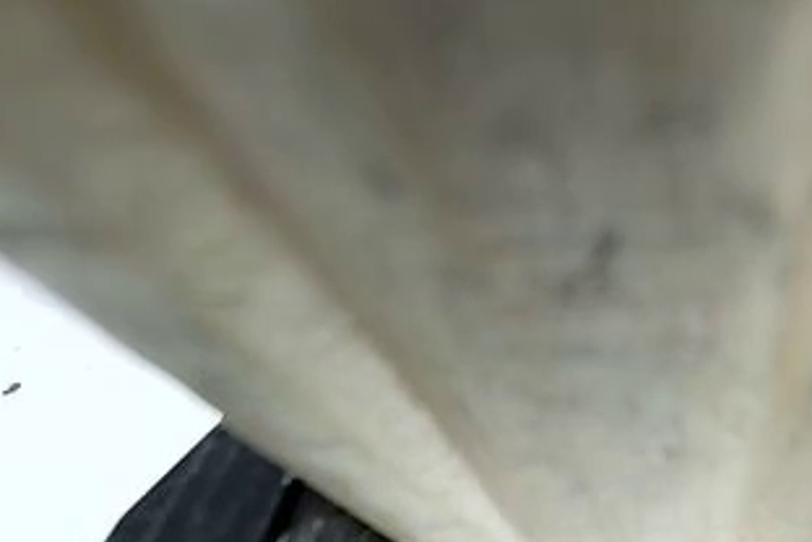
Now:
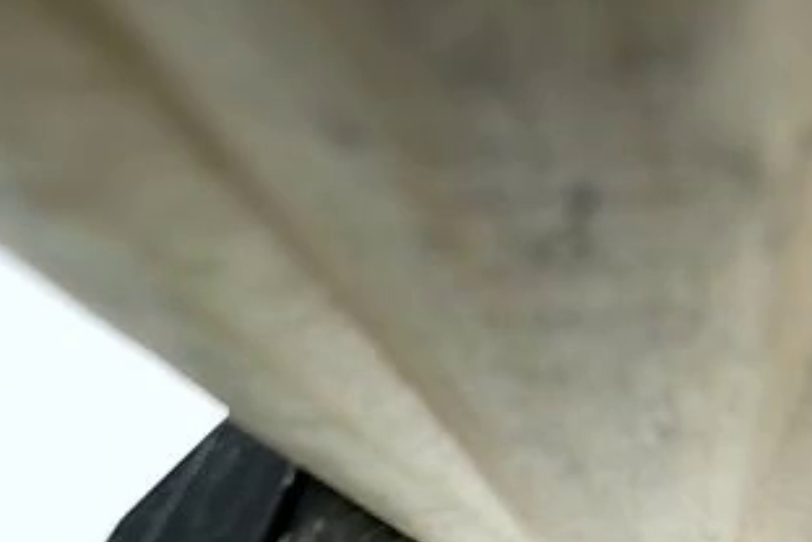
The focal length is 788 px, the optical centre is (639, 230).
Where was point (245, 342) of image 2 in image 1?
on the gripper
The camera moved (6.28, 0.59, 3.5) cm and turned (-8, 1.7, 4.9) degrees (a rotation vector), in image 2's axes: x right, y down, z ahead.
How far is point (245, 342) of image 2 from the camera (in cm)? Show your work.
Match in image 1: it moves with the camera, so can't triangulate
Depth: about 4.9 cm
